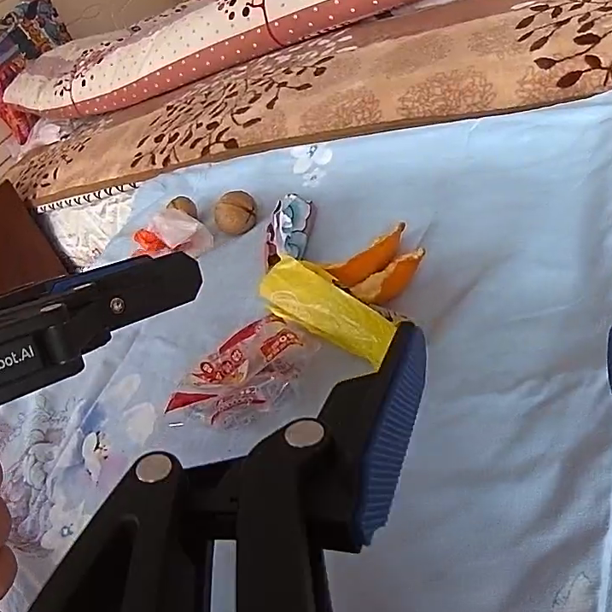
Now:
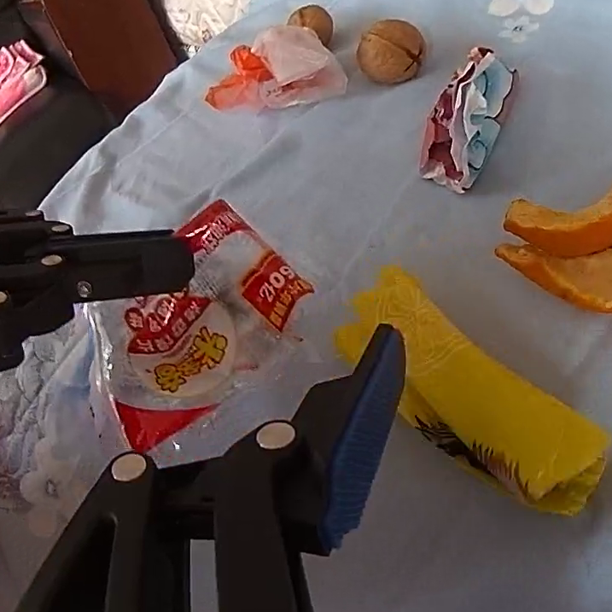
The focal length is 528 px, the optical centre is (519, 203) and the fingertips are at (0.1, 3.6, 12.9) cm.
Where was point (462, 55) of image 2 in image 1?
[280, 204]
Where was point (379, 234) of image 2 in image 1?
[249, 313]
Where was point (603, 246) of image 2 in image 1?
[365, 275]
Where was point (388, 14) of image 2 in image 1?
[229, 190]
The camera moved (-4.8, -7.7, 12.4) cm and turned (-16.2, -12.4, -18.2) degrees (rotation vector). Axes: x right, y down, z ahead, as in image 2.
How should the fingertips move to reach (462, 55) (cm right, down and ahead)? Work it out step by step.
Match in image 1: (280, 204)
Lens distortion: significant, but it mostly cancels in the depth
Without the rotation = (280, 204) rotated by (16.2, 12.4, 18.2) degrees = (431, 0)
Disparity in y = 0 - 55 = -55 px
Pixels from centre = 0 - 203 = -203 px
Depth = (focal length * move down - pixels from centre * move ahead) / disparity = (528 * (-7.7) - (-203) * 12.4) / (-55) = (-4065.6 - (-2517.2)) / (-55) = -1548.4 / (-55) = 28.2 cm
Right of the camera ~ -3.2 cm
Down from the camera ~ -8.2 cm
Offset = (right, down, depth) - fingertips = (-3.2, -8.2, 28.2) - (0.1, 3.6, 12.9) = (-3.3, -11.8, 15.3) cm
Between the fingers? no
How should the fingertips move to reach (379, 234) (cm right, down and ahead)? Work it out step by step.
Match in image 1: (249, 313)
Lens distortion: significant, but it mostly cancels in the depth
Without the rotation = (249, 313) rotated by (16.2, 12.4, 18.2) degrees = (383, 96)
Disparity in y = 96 - 234 = -138 px
Pixels from centre = 96 - 203 = -107 px
Depth = (focal length * move down - pixels from centre * move ahead) / disparity = (528 * (-7.7) - (-107) * 12.4) / (-138) = (-4065.6 - (-1326.8)) / (-138) = -2738.8 / (-138) = 19.8 cm
Right of the camera = (x - centre x) * depth / focal length = (379 - 519) * 19.8 / 528 = -5.2 cm
Down from the camera = (y - centre y) * depth / focal length = (234 - 203) * 19.8 / 528 = 1.2 cm
Offset = (right, down, depth) - fingertips = (-5.2, 1.2, 19.8) - (0.1, 3.6, 12.9) = (-5.3, -2.4, 6.9) cm
Between the fingers? no
